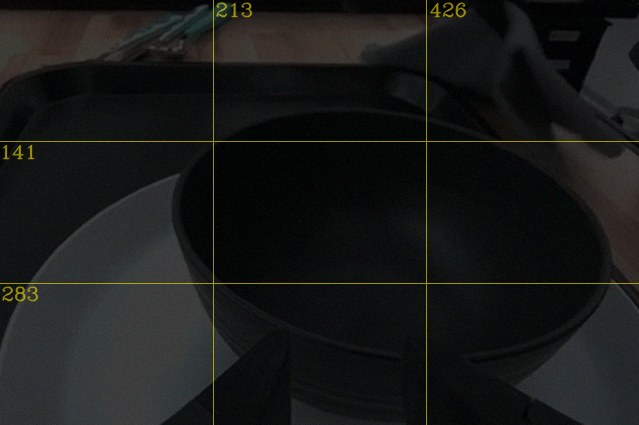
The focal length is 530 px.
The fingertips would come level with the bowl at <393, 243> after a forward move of 14.8cm.
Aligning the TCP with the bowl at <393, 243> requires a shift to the right.
